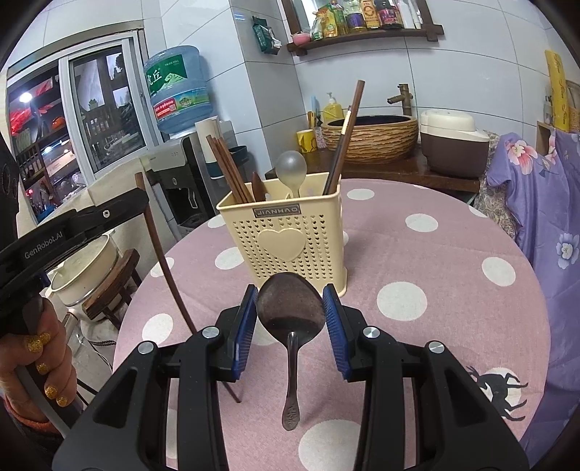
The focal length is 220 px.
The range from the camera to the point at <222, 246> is 18 inches.
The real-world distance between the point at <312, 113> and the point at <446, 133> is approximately 29 inches.
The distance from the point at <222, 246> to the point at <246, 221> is 10 inches.
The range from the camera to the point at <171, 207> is 39 inches.
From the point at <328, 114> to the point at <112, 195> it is 42 inches.
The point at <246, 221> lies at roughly 10 inches from the camera.
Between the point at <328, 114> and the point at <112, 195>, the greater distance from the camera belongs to the point at <328, 114>.
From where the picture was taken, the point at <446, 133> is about 17 inches away.
